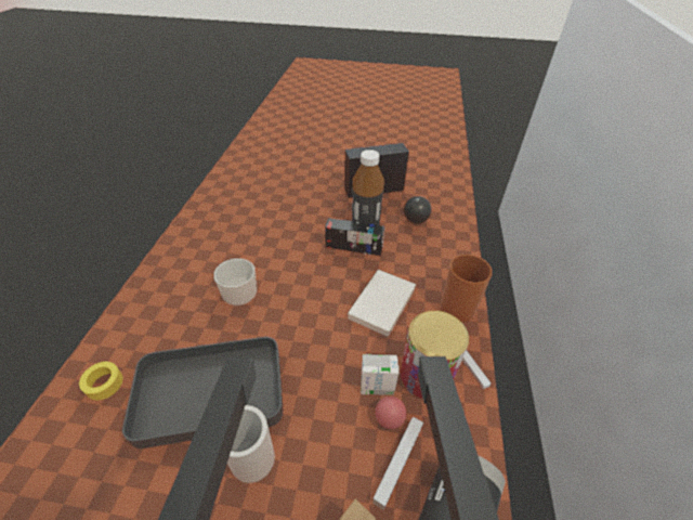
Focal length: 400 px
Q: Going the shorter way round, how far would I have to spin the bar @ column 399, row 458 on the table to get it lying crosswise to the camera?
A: 59°.
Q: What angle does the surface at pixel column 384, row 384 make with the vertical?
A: 0°.
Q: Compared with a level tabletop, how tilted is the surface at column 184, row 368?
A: 0°.
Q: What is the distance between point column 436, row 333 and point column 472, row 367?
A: 5 in.
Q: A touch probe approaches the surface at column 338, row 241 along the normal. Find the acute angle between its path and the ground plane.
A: 0°.
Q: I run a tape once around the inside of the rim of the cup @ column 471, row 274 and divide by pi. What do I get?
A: 2 in.
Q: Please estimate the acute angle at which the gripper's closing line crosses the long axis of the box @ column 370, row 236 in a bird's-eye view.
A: 12°.
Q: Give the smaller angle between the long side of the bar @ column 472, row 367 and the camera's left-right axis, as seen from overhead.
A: 67°.
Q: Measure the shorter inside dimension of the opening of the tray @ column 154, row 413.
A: 5 in.
